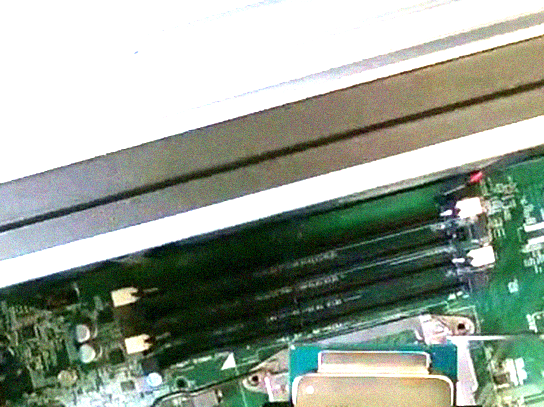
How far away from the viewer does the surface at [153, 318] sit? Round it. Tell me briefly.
It's 10 in away.
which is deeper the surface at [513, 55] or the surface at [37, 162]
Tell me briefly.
That's the surface at [37, 162].
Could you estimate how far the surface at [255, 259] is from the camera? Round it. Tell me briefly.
The camera is 10 in from the surface at [255, 259].
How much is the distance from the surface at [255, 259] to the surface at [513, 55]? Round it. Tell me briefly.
Estimated: 7 in.
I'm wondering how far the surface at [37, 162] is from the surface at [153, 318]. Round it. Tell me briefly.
About 4 in apart.
